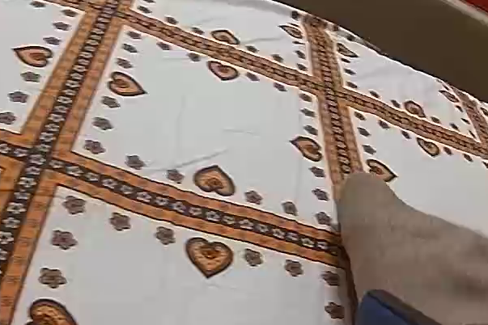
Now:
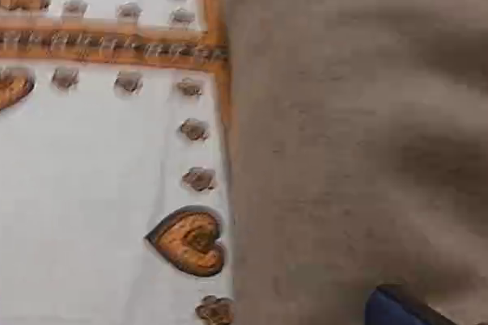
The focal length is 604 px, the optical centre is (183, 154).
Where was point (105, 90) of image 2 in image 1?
[279, 271]
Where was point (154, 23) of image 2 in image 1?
[306, 222]
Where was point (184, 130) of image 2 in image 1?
[328, 310]
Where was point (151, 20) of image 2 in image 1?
[304, 219]
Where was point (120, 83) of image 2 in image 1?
[288, 268]
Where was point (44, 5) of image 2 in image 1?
[231, 191]
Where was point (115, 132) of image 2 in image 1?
[286, 305]
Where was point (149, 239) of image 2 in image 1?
out of view
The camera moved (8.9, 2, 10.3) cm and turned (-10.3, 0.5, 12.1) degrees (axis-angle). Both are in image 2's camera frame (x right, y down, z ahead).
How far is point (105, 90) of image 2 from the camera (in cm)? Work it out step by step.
In image 1: (279, 271)
Lens distortion: small
Without the rotation = (279, 271) rotated by (10.3, -0.5, -12.1) degrees = (283, 140)
Parallax in x = 283 - 105 = 178 px
Pixels from centre = 283 - 183 = 100 px
Depth = (focal length · move right - pixels from centre · move ahead) / parallax = (604 · 8.9 - 100 · 10.3) / 178 = (5375.6 - 1030) / 178 = 4345.6 / 178 = 24.4 cm
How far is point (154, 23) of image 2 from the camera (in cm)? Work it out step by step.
In image 1: (306, 222)
Lens distortion: small
Without the rotation = (306, 222) rotated by (10.3, -0.5, -12.1) degrees = (301, 87)
Parallax in x = 301 - 154 = 147 px
Pixels from centre = 301 - 183 = 118 px
Depth = (focal length · move right - pixels from centre · move ahead) / parallax = (604 · 8.9 - 118 · 10.3) / 147 = (5375.6 - 1215.4) / 147 = 4160.2 / 147 = 28.3 cm
